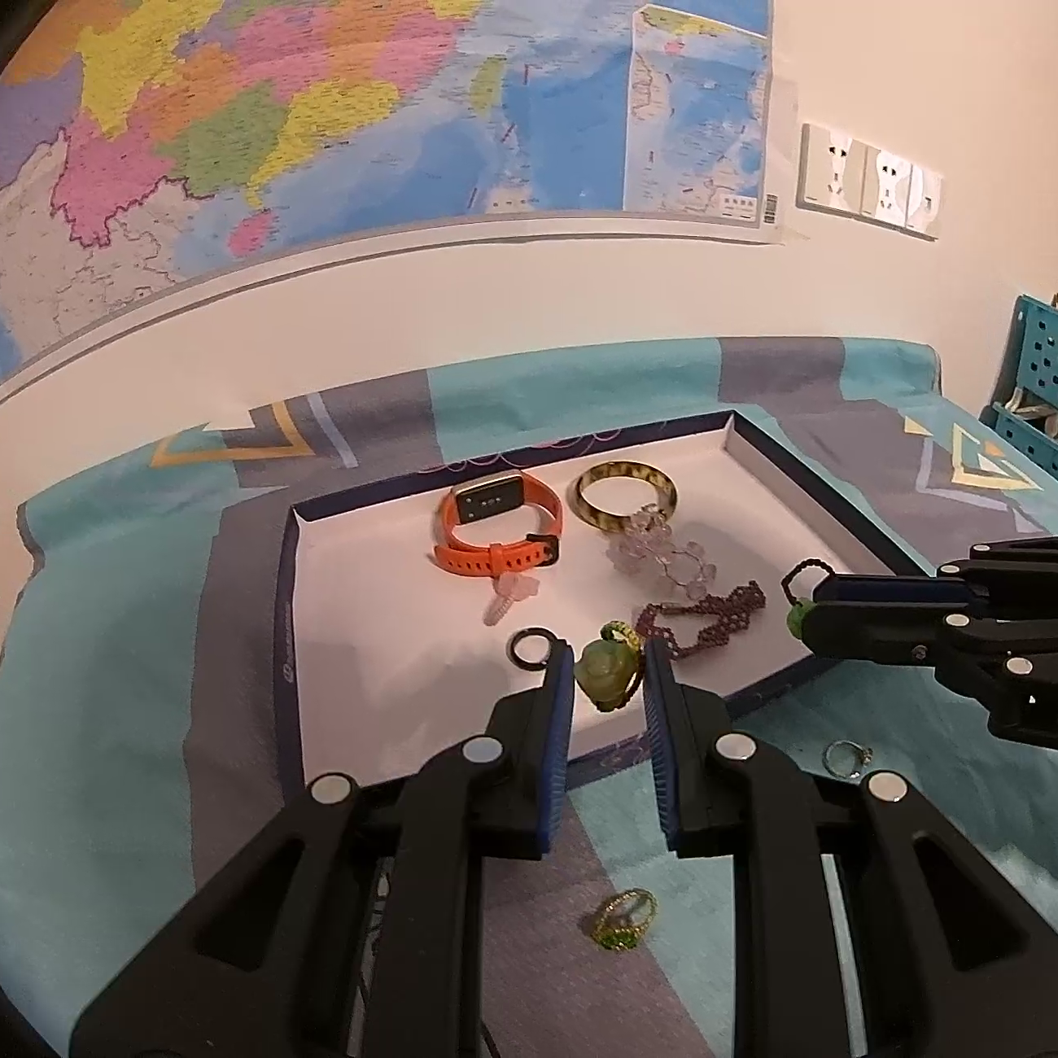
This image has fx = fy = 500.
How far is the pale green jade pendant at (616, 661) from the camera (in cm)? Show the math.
Real size: about 2.0 cm
Edges: (587, 697), (639, 636)
Apparent size = sqrt((639 - 587)^2 + (697 - 636)^2) = 80 px
Depth = focal length * real size / apparent size = 500 * 2.0 / 80 = 12.5 cm
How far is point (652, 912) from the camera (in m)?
0.13
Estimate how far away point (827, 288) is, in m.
0.45
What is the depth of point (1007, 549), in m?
0.14
